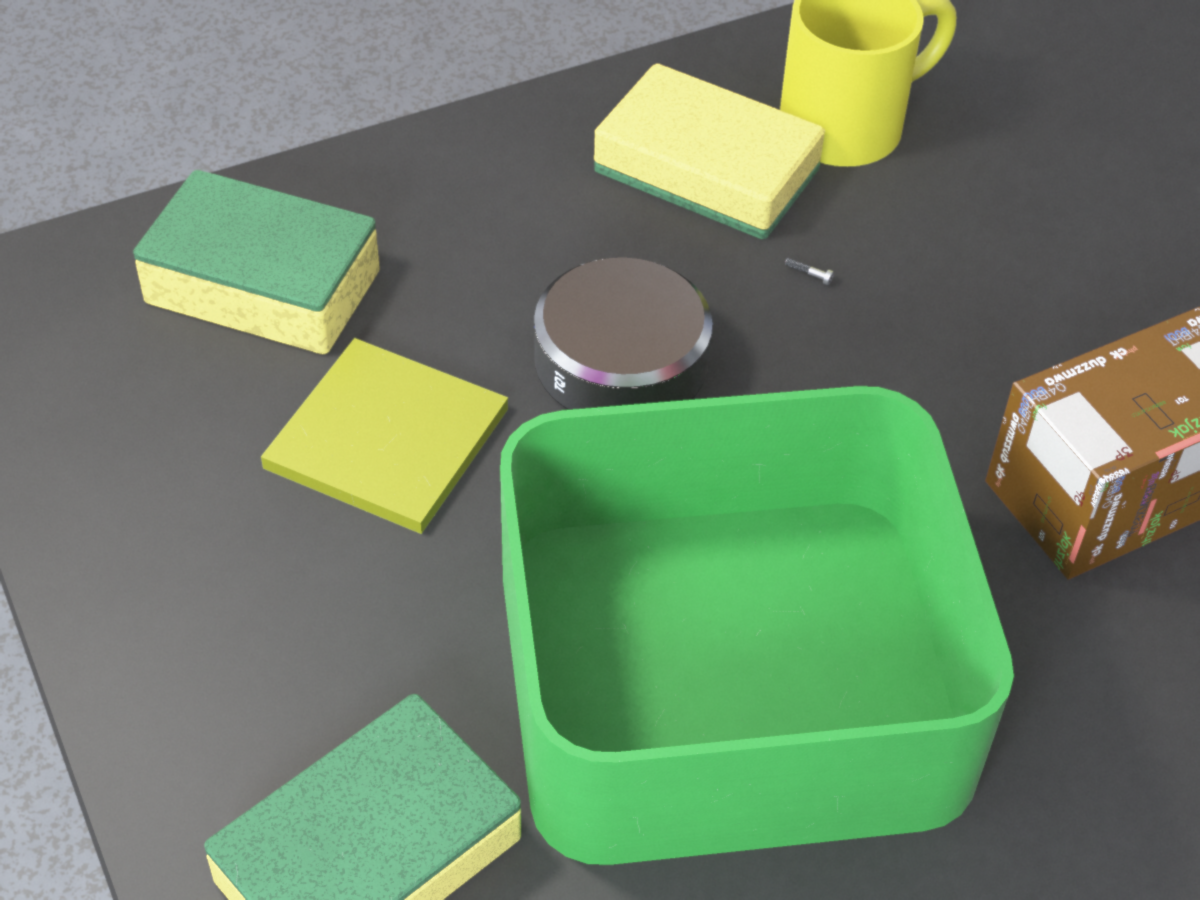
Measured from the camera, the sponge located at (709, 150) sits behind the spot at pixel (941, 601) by 18.4 cm.
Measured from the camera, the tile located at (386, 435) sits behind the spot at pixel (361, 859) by 16.3 cm.
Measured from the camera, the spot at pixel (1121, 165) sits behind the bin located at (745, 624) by 20.4 cm.
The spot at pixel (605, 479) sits 84.0 cm from the camera.
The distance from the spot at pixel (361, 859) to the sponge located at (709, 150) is 43.6 cm.
